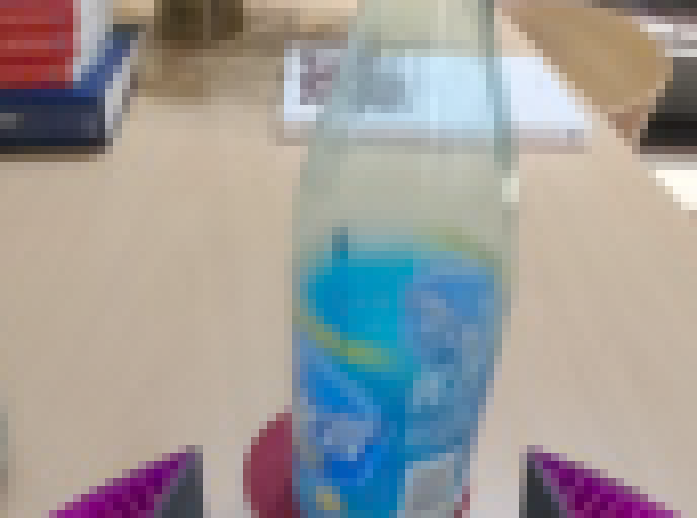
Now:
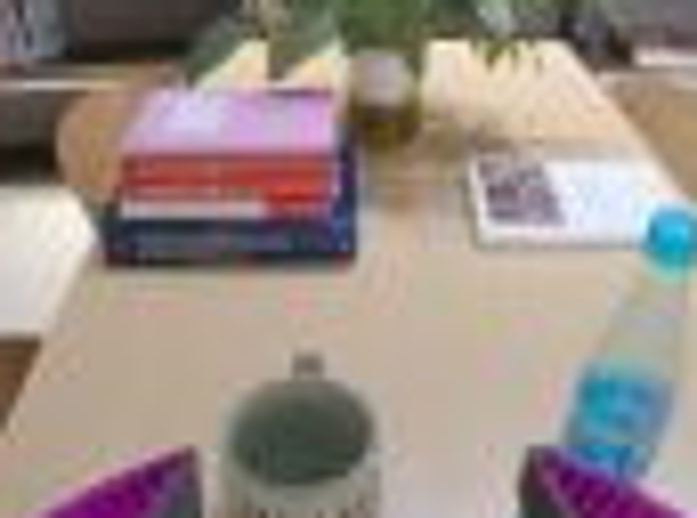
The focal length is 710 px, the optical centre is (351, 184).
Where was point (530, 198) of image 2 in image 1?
[364, 83]
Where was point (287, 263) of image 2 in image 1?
[24, 148]
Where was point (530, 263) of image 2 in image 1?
[350, 156]
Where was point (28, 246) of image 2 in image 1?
out of view
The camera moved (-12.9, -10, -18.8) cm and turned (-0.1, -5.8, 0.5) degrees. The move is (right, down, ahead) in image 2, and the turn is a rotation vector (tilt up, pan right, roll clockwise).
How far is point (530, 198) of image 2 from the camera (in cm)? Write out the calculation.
In image 1: (364, 83)
Lens distortion: small
Without the rotation = (364, 83) rotated by (0.1, 5.8, -0.5) degrees = (435, 81)
Disparity in y = 81 - 198 = -117 px
Pixels from centre = 81 - 184 = -103 px
Depth = (focal length * move down - pixels from centre * move ahead) / disparity = (710 * (-10) - (-103) * (-18.8)) / (-117) = (-7100 - 1936.4) / (-117) = -9036.4 / (-117) = 77.2 cm
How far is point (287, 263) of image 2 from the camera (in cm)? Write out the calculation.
In image 1: (24, 148)
Lens distortion: too large to triangulate
Estimated depth ≈ 69.5 cm
